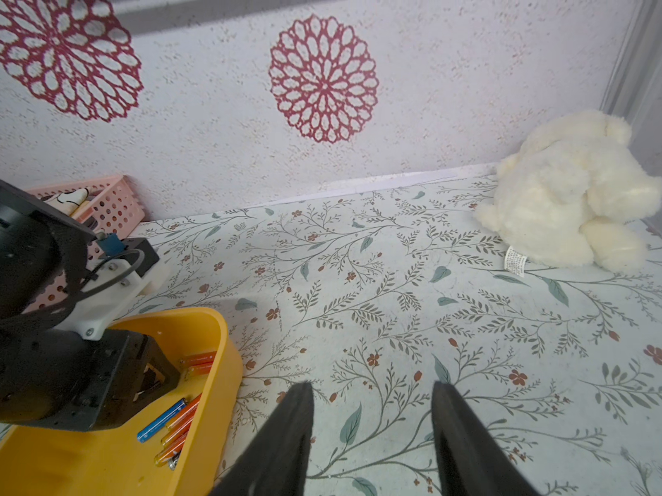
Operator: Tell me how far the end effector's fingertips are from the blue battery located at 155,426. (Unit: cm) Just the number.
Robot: 29.2
